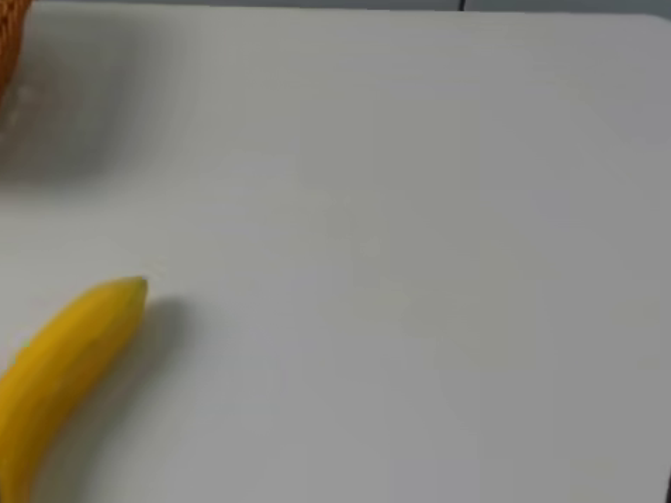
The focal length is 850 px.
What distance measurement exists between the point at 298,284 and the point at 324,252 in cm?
2.9

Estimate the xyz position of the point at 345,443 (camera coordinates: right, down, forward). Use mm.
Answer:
(5, 92, 410)

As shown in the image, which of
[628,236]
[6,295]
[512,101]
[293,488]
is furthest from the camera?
[512,101]

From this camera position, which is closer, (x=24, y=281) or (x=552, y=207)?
(x=24, y=281)

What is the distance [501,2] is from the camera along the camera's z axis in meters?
0.755

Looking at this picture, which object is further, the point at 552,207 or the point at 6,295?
the point at 552,207

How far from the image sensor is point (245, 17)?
2.104ft

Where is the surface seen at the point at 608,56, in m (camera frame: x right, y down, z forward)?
(0.198, -0.142, 0.639)

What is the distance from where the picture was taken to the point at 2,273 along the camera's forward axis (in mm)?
461

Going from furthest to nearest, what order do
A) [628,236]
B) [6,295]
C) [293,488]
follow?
[628,236], [6,295], [293,488]

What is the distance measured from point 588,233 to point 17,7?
37.8 cm

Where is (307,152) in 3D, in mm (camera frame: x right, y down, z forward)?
(-18, -63, 547)

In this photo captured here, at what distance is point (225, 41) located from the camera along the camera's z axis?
0.620 meters

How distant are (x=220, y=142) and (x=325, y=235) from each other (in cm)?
10.3

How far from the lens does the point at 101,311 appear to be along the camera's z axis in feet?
1.364

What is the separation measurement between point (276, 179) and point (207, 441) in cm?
18.6

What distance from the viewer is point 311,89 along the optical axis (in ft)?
1.936

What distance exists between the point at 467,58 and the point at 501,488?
1.104 feet

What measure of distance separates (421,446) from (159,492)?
12.5 centimetres

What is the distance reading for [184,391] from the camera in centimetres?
42.1

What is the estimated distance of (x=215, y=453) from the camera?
400 millimetres

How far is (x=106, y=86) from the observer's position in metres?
0.576

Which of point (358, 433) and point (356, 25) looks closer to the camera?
point (358, 433)
